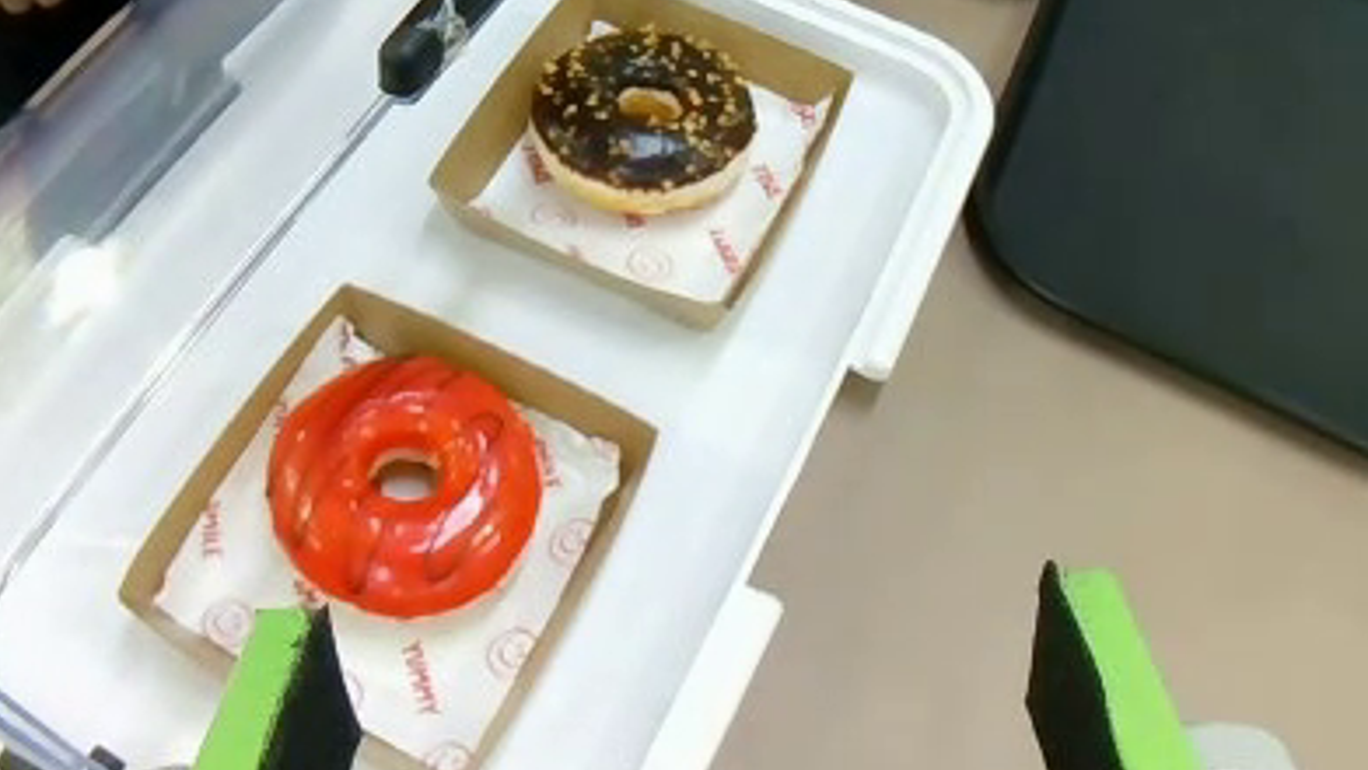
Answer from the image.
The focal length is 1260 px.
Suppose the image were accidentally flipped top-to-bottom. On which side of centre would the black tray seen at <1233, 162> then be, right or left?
right

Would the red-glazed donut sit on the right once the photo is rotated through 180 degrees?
yes

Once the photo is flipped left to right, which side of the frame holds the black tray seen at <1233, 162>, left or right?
left

